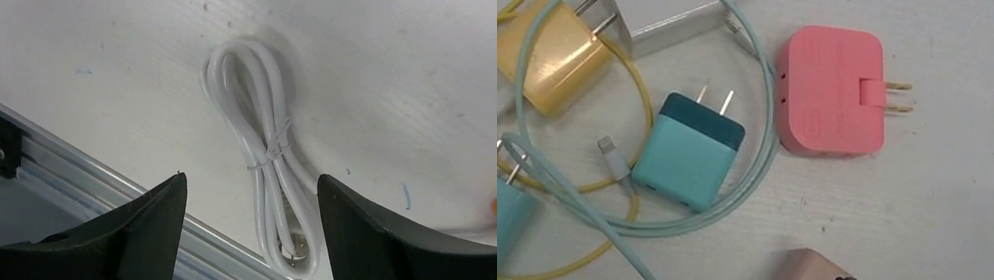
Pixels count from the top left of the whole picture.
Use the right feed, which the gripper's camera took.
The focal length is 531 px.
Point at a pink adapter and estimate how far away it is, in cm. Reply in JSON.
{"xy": [831, 90], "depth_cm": 26.7}
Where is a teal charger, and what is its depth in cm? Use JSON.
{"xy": [689, 151], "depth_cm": 24.3}
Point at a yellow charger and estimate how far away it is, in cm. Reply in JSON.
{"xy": [551, 64], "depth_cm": 23.2}
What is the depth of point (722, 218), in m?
0.270
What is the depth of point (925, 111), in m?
0.295
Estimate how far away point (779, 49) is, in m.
0.283
